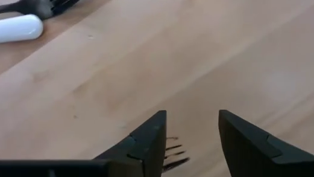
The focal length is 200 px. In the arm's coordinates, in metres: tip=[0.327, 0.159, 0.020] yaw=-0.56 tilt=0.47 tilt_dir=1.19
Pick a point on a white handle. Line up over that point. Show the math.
White handle: at (10, 28)
Where the gripper would land: (194, 117)
Error right in the picture ≈ -0.139 m
Error up in the picture ≈ 0.066 m
Picture right, in the arm's axes = (cos(yaw), sin(yaw)) = (cos(-0.56), sin(-0.56)) = (0.847, -0.531)
Picture up, in the arm's axes = (-sin(yaw), cos(yaw)) = (0.531, 0.847)
Move = error right × picture right + error up × picture up = -0.139 × (0.847, -0.531) + 0.066 × (0.531, 0.847) = (-0.083, 0.130) m
New position = tip + move = (0.327, 0.159) + (-0.083, 0.130) = (0.244, 0.289) m
Distance to move = √((-0.083)² + 0.130²) = 0.154 m
Lined up already (within 0.02 m)? 0.154 ≥ 0.02, so no
